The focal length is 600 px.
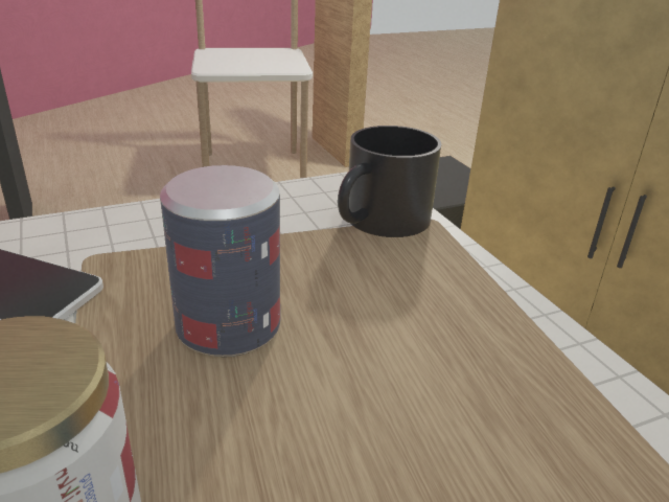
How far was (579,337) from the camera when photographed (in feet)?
1.439

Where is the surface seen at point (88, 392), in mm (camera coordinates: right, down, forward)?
(-94, 54, 228)

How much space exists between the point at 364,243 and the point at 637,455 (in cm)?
27.3

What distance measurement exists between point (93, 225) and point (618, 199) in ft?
3.513

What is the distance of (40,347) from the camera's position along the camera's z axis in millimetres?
247

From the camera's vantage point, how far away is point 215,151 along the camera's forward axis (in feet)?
8.967

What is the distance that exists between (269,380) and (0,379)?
0.181m

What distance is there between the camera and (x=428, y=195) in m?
0.546

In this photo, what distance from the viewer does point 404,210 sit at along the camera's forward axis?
540 millimetres

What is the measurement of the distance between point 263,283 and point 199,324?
0.050 m

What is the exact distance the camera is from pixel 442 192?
1.688 m

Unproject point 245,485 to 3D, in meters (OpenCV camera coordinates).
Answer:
(-0.047, 0.123, 0.316)

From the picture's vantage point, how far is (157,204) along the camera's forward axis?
0.592m

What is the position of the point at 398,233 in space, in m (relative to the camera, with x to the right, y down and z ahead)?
(0.059, -0.016, 0.551)

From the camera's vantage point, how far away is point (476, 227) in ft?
4.840

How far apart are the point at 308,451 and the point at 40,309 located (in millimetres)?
225

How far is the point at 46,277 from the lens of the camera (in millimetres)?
459
